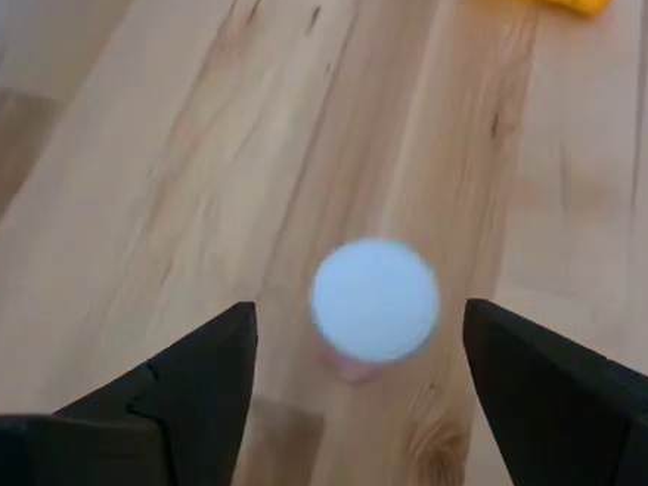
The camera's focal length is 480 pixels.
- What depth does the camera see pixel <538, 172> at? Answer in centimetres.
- 17.9 cm
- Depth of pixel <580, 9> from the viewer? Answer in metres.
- 0.202 m
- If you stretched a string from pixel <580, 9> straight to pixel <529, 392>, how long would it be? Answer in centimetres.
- 19.0 cm
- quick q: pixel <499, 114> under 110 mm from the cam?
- no
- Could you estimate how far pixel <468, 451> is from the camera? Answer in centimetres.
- 14.3 cm
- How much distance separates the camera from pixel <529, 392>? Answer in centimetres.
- 8.0 cm
